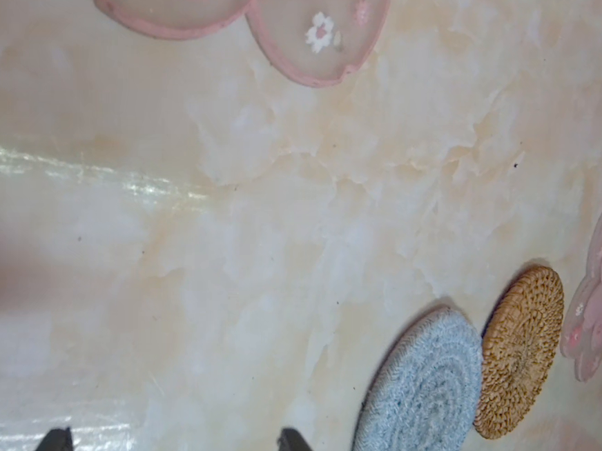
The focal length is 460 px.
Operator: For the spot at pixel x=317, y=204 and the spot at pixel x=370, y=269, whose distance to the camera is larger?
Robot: The spot at pixel x=370, y=269.
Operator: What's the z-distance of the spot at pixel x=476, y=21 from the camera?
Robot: 8.7 inches.
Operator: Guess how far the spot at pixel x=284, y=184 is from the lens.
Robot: 6.3 inches.
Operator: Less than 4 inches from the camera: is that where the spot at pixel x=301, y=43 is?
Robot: No.
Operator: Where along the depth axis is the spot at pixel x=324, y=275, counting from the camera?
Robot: 7.4 inches.
